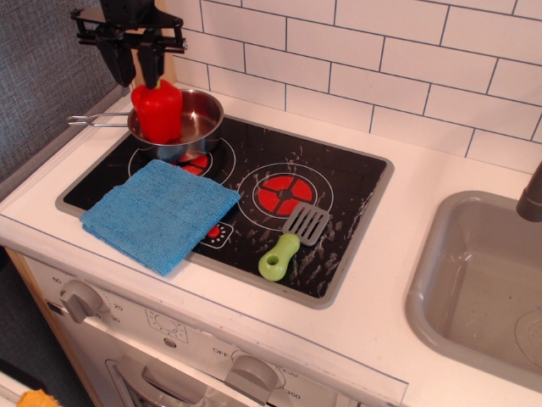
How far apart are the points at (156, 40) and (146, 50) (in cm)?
1.2
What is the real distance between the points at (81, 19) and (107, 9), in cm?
3.3
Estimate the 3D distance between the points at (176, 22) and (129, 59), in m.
0.08
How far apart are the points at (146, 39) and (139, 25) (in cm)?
1.4
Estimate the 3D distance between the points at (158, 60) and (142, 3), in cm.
4.8
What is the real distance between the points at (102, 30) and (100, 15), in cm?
1.2
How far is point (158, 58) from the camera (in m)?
0.46
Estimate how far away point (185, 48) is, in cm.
45.4
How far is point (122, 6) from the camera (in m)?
0.42
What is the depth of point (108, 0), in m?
0.42
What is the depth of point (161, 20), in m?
0.44
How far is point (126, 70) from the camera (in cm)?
48.6
